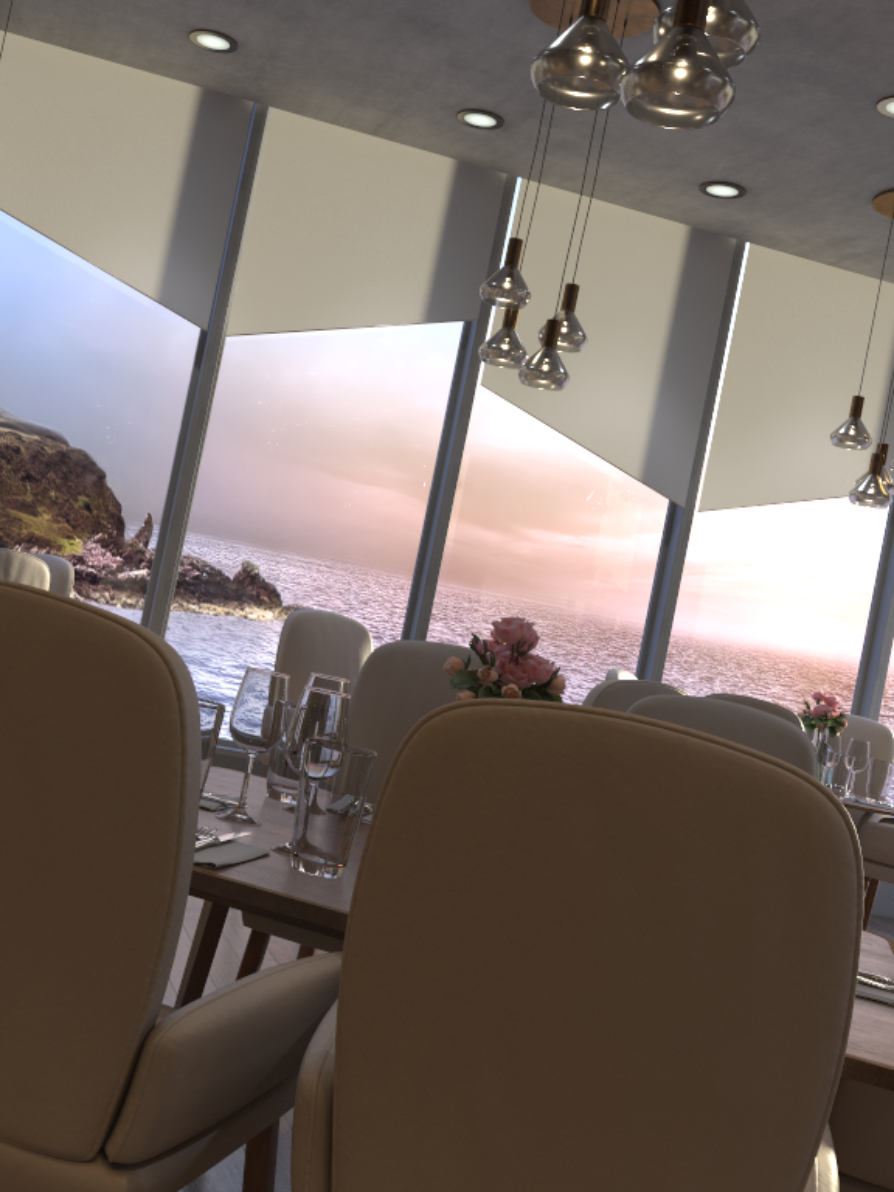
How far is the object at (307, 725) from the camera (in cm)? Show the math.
Endpoints: (323, 675), (270, 790)
Real size: about 18.8 cm
Size in the image = sqrt((323 - 270)^2 + (790 - 675)^2) = 127 px
Focal length: about 1380 px
Distance from the camera = focal length * real size / size in the image = 1380 * 18.8 / 127 = 204.3 cm
